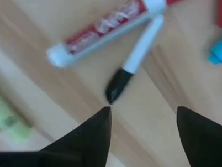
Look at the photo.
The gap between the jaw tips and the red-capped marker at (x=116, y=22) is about 0.06 meters.
